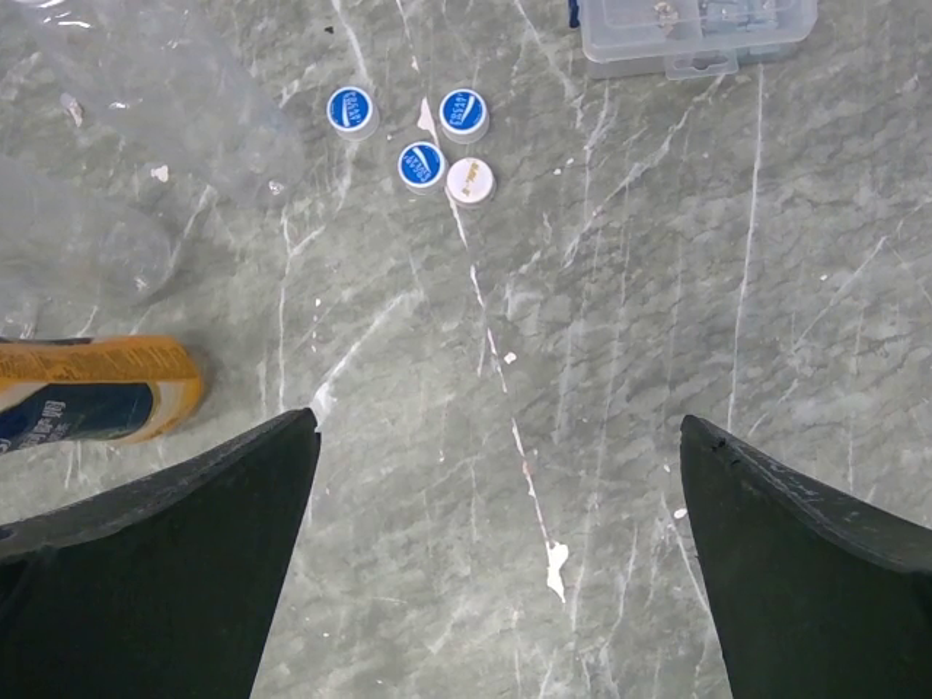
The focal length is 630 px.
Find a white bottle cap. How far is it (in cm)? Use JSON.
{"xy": [462, 108], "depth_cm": 39.0}
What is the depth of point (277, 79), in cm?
41.0
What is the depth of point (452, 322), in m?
0.399
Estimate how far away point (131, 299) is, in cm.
39.9
